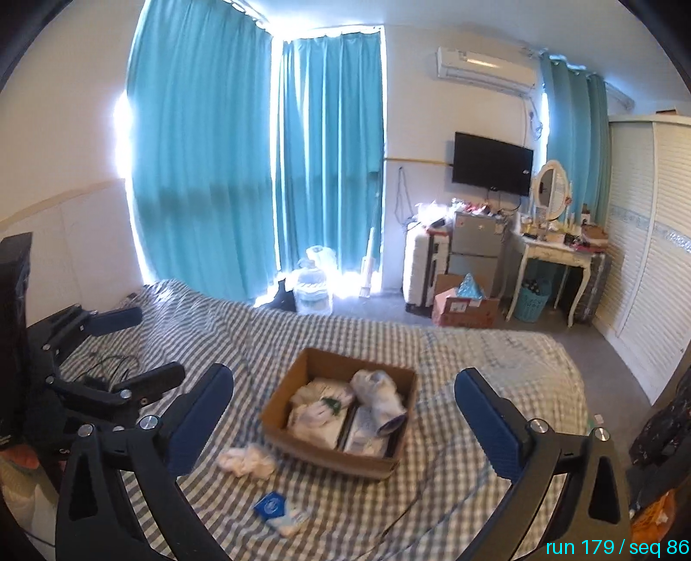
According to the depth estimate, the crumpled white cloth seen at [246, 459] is 35.8 centimeters from the camera.
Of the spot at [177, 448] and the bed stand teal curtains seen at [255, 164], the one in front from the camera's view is the spot at [177, 448].
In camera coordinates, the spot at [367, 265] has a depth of 237.2 centimeters.
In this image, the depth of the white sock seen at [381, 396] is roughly 40.8 centimeters.
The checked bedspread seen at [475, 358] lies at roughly 59.4 centimeters from the camera.
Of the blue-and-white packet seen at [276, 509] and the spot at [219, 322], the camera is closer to the blue-and-white packet seen at [276, 509].
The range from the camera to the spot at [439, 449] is 39.3 centimeters.
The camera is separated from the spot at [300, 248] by 249.2 centimeters.
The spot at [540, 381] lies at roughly 40.8 centimeters from the camera.
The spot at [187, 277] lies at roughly 129.0 centimeters from the camera.
